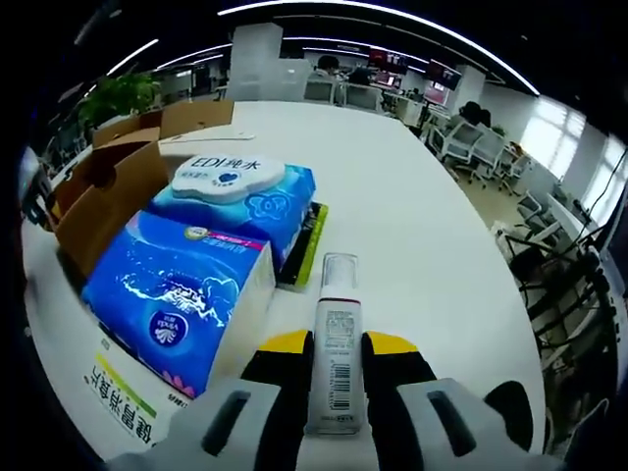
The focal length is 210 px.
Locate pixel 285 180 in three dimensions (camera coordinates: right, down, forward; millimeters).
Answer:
(-37, -51, 169)

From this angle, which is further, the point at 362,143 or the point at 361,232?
the point at 362,143

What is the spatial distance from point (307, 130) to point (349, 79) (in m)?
2.10

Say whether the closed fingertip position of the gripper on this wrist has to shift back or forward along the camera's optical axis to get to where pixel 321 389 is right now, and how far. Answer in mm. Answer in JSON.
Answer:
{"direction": "back", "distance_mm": 46}

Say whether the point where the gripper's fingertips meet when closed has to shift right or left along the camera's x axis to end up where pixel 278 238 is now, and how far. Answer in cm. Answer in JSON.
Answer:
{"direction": "left", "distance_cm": 4.6}

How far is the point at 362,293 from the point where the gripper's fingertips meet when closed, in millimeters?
47

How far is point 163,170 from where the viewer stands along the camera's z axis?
178 mm

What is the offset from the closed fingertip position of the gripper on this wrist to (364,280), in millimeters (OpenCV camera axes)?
(20, -19, 53)

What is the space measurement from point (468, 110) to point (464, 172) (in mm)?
1414

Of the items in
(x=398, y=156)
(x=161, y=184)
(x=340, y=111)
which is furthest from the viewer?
(x=340, y=111)

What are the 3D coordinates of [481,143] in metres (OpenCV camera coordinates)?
(2.043, -1.289, 2.000)

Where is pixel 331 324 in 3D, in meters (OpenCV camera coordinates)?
(0.001, 0.046, 0.106)

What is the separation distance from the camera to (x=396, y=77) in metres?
2.28

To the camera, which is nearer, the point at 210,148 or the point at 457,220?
the point at 457,220

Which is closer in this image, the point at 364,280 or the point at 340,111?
the point at 364,280

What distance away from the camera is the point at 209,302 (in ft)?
0.27

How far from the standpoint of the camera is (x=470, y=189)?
7.759 feet

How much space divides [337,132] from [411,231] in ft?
1.17

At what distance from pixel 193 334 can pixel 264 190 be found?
0.376ft

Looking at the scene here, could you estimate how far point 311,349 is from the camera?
0.315ft

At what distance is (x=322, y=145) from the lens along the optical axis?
1.278 feet

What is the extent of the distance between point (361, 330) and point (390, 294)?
7.4 centimetres

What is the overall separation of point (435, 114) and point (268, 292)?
3.50m

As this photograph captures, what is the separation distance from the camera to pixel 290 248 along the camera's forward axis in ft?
0.56

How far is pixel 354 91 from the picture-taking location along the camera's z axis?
1.90 meters

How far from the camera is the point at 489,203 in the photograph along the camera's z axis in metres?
2.23

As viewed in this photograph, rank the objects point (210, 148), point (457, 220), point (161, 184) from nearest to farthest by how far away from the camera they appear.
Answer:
point (161, 184)
point (457, 220)
point (210, 148)
